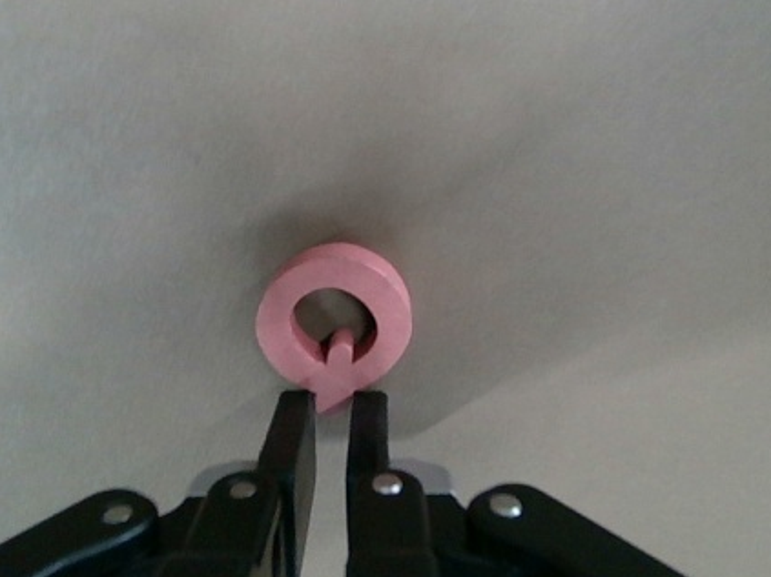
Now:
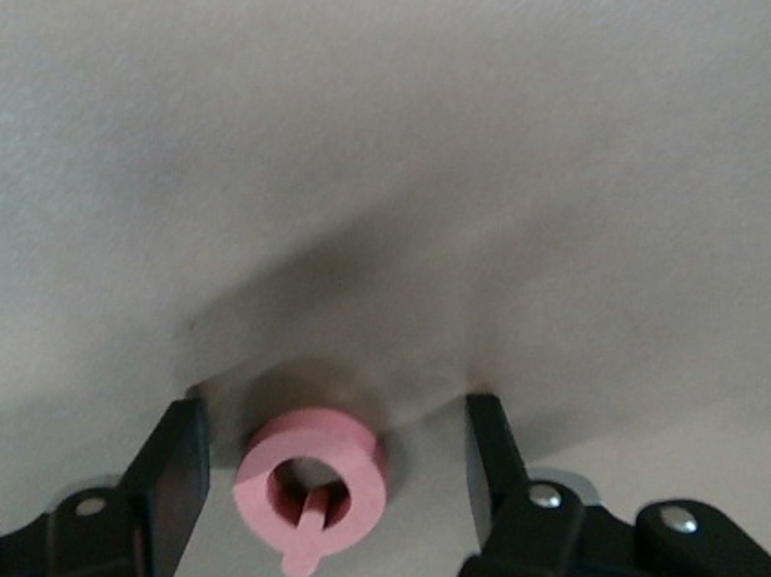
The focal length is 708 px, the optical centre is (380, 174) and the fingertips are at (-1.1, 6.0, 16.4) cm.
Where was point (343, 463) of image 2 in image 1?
[364, 290]
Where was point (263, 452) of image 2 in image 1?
[280, 290]
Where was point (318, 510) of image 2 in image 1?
[345, 344]
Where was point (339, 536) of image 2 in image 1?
[370, 366]
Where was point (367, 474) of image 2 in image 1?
[390, 298]
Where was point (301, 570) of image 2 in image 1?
[333, 405]
